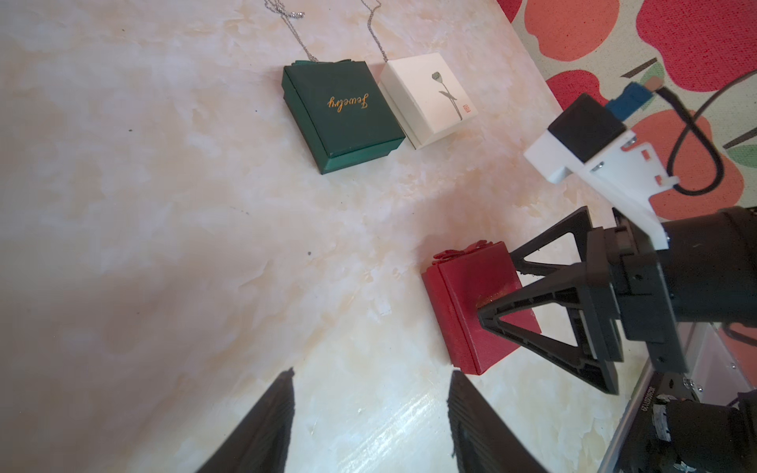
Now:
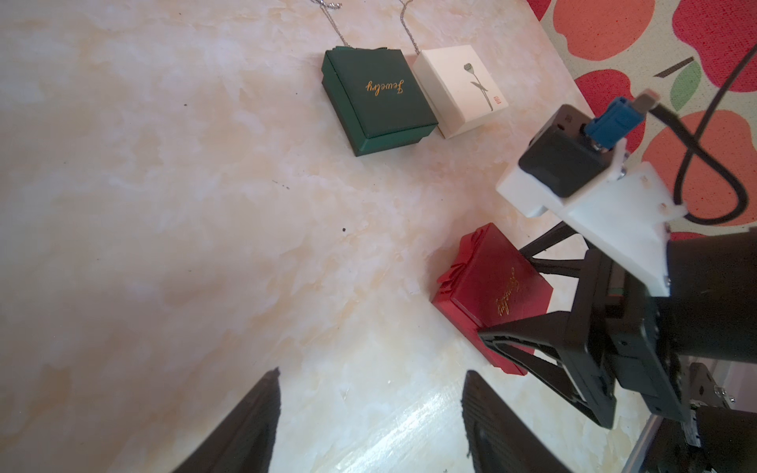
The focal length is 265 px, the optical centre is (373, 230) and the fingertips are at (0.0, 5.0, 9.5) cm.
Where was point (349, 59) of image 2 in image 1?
[310, 75]
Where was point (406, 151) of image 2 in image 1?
[375, 165]
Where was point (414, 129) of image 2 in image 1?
[381, 144]
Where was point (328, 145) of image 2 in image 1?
[291, 164]
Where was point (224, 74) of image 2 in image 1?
[174, 94]
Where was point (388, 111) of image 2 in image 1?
[352, 128]
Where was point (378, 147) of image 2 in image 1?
[344, 164]
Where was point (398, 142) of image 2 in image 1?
[365, 158]
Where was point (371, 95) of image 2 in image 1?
[333, 112]
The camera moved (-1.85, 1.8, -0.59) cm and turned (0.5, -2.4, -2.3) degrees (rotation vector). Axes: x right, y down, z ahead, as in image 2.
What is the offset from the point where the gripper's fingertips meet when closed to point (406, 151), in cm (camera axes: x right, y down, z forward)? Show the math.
In image 1: (375, 165)
Lens distortion: small
Without the rotation = (375, 165) rotated by (-0.5, 2.4, 2.3) degrees = (389, 168)
Shift in x = 389 - 406 = -17 px
Pixels from centre = 389 - 373 = 16 px
Depth = (focal length * move right - pixels from centre * move ahead) / shift = (265 * (-1.85) - 16 * (-0.59)) / (-17) = (-490.25 - (-9.44)) / (-17) = -480.81 / (-17) = 28.3 cm
Right of the camera: about 3.5 cm
Down from the camera: about -7.9 cm
From the fingertips = (right, down, depth) - fingertips = (3.5, -7.9, 28.3) - (0.0, 5.0, 9.5) = (3.5, -12.9, 18.8) cm
Between the fingers? no
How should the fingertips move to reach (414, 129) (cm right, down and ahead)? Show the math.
In image 1: (381, 144)
Lens distortion: small
Without the rotation = (381, 144) rotated by (-0.5, 2.4, 2.3) degrees = (395, 147)
Shift in x = 395 - 414 = -19 px
Pixels from centre = 395 - 373 = 22 px
Depth = (focal length * move right - pixels from centre * move ahead) / shift = (265 * (-1.85) - 22 * (-0.59)) / (-19) = (-490.25 - (-12.98)) / (-19) = -477.27 / (-19) = 25.1 cm
Right of the camera: about 3.9 cm
Down from the camera: about -9.0 cm
From the fingertips = (right, down, depth) - fingertips = (3.9, -9.0, 25.1) - (0.0, 5.0, 9.5) = (3.9, -14.0, 15.6) cm
Between the fingers? no
